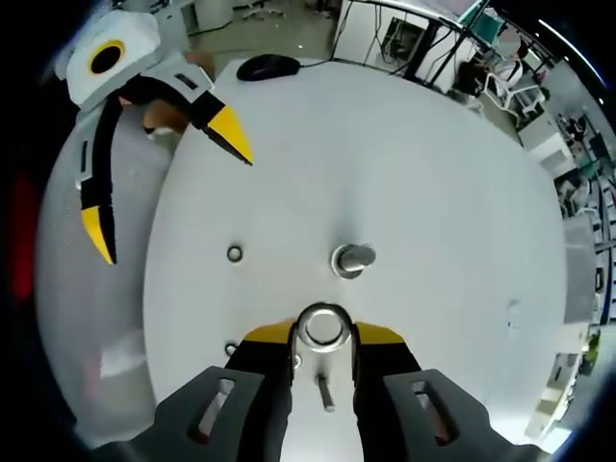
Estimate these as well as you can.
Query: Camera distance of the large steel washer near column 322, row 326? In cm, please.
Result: approx. 20.1 centimetres
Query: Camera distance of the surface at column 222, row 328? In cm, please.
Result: approx. 19.0 centimetres
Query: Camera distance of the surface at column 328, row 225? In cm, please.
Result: approx. 22.5 centimetres
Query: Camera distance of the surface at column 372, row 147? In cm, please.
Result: approx. 25.4 centimetres
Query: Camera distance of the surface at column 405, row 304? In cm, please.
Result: approx. 21.4 centimetres
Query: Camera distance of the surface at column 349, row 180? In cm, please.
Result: approx. 24.0 centimetres
